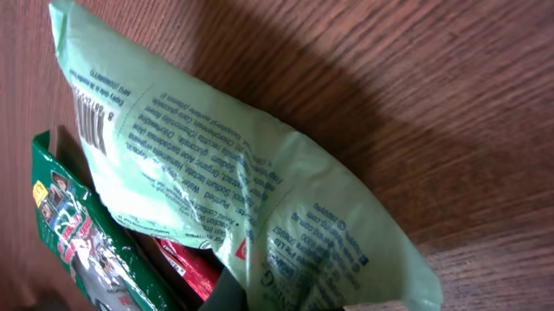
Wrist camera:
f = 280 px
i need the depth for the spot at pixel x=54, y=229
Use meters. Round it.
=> 0.20 meters
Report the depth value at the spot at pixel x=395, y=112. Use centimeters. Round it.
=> 7 centimeters
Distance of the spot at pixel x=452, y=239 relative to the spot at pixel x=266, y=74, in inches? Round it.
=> 3 inches
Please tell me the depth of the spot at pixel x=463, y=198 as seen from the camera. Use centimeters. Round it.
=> 7 centimeters
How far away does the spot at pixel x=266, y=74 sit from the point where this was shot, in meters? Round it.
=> 0.09 meters
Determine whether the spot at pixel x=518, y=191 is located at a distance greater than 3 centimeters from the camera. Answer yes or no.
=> Yes
